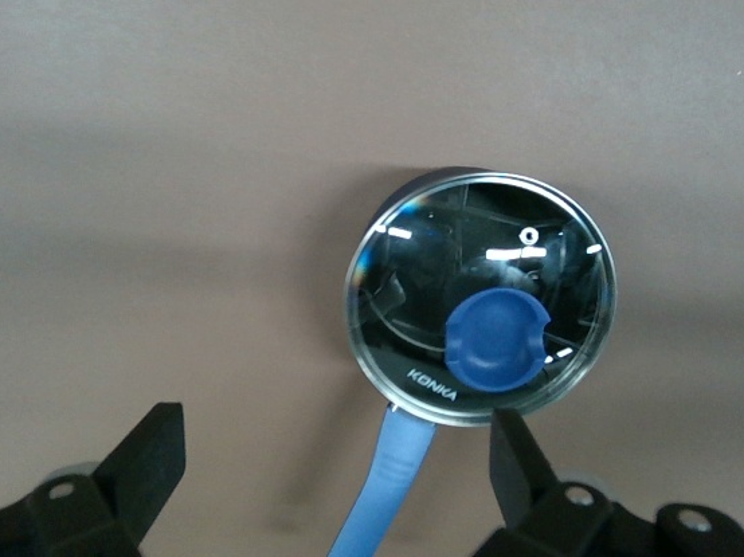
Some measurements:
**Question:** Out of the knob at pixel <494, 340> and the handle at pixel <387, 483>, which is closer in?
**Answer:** The knob.

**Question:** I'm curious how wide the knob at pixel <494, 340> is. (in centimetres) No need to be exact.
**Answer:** 6 cm.

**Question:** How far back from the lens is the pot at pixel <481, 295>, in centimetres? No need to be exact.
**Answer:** 28 cm.

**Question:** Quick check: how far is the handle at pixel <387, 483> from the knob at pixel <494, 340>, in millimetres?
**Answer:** 144 mm.

